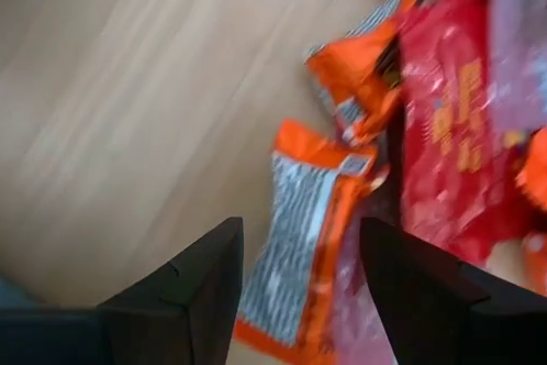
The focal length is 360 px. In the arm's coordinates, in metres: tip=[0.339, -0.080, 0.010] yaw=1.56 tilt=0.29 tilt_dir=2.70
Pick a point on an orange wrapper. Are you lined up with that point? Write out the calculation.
Orange wrapper: at (298, 249)
Spot straight below the gripper: (307, 232)
Gap right in the picture: about -0.003 m
Gap up in the picture: about -0.005 m
Picture right, in the arm's axes = (cos(yaw), sin(yaw)) = (cos(1.56), sin(1.56)) = (0.011, 1.000)
Picture up, in the arm's axes = (-sin(yaw), cos(yaw)) = (-1.000, 0.011)
Move = gap right * picture right + gap up * picture up = -0.003 * (0.011, 1.000) + (-0.005) * (-1.000, 0.011) = (0.005, -0.003) m
Target = tip + move = (0.339, -0.080) + (0.005, -0.003) = (0.344, -0.083) m
Distance to move = sqrt(0.005^2 + (-0.003)^2) = 0.006 m
Lined up (within 0.02 m)? 0.006 < 0.02, so yes
